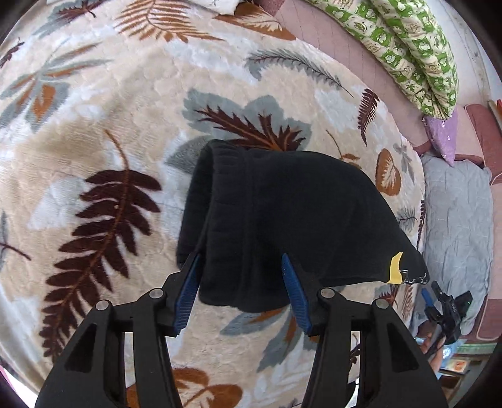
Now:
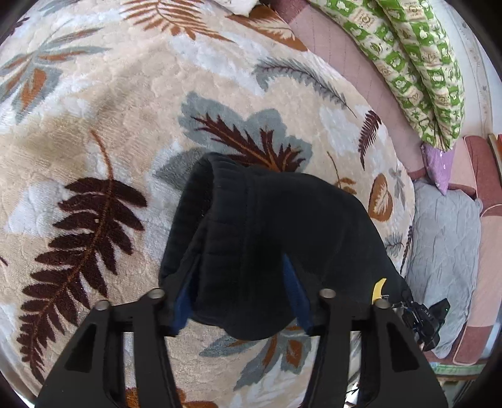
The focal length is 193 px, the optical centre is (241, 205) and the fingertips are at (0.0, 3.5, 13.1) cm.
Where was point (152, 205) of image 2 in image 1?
[166, 188]
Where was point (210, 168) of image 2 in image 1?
[211, 155]
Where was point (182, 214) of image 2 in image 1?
[193, 196]
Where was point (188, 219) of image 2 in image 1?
[198, 200]
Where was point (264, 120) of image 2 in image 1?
[262, 106]
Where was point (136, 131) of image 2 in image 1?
[145, 127]
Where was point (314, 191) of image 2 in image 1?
[315, 169]
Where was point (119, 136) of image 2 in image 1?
[131, 132]
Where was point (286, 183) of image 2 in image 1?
[284, 163]
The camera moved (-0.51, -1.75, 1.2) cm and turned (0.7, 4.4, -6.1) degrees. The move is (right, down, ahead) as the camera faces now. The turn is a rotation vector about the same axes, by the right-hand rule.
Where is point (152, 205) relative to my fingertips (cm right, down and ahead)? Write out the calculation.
In image 1: (166, 188)
Lens distortion: small
With the camera's turn undone = (166, 188) rotated by (-0.7, -4.4, 6.1) degrees = (151, 181)
Disparity in y = 181 − 205 = -24 px
Pixels from centre = 181 − 205 = -24 px
Depth = (focal length × move down − pixels from centre × move ahead) ÷ disparity = (193 × (-1.75) − (-24) × 1.2) ÷ (-24) = (-337.75 − (-28.8)) ÷ (-24) = -308.95 ÷ (-24) = 12.9 cm
Right of the camera ≈ -6.4 cm
Down from the camera ≈ 0.0 cm
Offset = (right, down, depth) − fingertips = (-6.4, 0.0, 12.9) − (0.0, 3.5, 13.1) = (-6.4, -3.5, -0.2) cm
If I closed now, would that point be between the fingertips? no
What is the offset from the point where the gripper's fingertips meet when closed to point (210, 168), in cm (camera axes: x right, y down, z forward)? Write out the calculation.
In image 1: (211, 155)
Lens distortion: too large to triangulate
Depth ≈ 12.7 cm
Right of the camera = (x − centre x) × depth ÷ focal length = (210 − 241) × 12.7 ÷ 193 = -2.0 cm
Down from the camera = (y − centre y) × depth ÷ focal length = (168 − 205) × 12.7 ÷ 193 = -2.4 cm
Offset = (right, down, depth) − fingertips = (-2.0, -2.4, 12.7) − (0.0, 3.5, 13.1) = (-2.0, -5.9, -0.4) cm
If I closed now, would that point be between the fingertips? no
